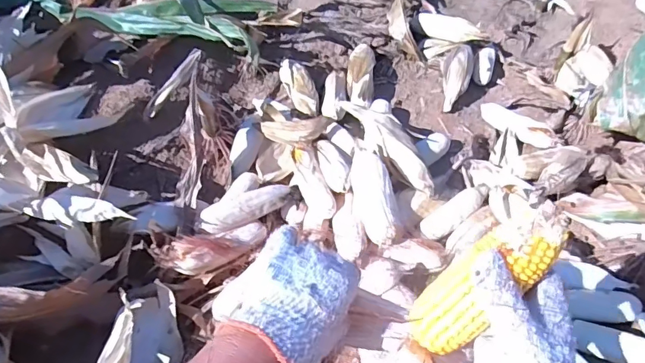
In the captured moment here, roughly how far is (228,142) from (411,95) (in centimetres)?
49.4

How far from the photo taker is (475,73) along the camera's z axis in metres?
1.221

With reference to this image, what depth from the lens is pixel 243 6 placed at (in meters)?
1.224

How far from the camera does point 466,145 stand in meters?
1.101

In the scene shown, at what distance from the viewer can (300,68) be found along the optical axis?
3.701 feet

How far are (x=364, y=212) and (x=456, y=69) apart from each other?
0.528m

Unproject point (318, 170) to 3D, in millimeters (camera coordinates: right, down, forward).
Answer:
(-9, -22, 918)

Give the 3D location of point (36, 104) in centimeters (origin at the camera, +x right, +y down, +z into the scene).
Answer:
(-57.1, -15.3, 90.2)

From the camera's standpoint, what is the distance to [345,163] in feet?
2.991

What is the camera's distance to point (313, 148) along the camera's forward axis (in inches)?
38.53

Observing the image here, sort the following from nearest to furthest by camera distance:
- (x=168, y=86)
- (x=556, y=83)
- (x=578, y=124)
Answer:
(x=168, y=86), (x=578, y=124), (x=556, y=83)

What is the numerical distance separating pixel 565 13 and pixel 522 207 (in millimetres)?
831

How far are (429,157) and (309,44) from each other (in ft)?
1.657

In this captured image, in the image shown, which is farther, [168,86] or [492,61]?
[492,61]

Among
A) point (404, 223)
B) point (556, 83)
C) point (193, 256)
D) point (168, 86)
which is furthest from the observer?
point (556, 83)

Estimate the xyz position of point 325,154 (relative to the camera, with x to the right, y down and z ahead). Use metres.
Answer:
(0.007, -0.057, 0.951)

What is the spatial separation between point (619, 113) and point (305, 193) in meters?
0.675

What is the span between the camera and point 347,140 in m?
1.013

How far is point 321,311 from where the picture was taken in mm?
340

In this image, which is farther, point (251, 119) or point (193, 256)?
point (251, 119)

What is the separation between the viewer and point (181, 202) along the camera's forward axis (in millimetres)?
864

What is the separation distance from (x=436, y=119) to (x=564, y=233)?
85.8 cm

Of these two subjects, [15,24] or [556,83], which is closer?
[15,24]
